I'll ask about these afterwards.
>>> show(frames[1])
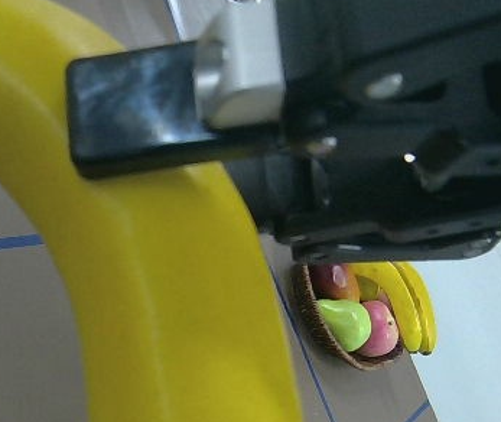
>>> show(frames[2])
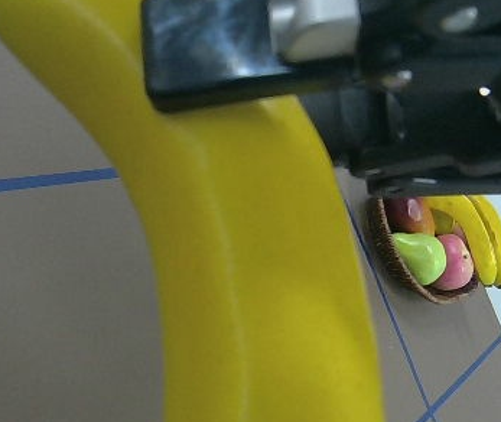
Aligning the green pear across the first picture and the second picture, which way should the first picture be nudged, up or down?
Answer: up
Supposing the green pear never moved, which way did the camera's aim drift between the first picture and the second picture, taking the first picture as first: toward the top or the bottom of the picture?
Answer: the bottom
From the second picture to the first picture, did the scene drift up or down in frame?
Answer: down
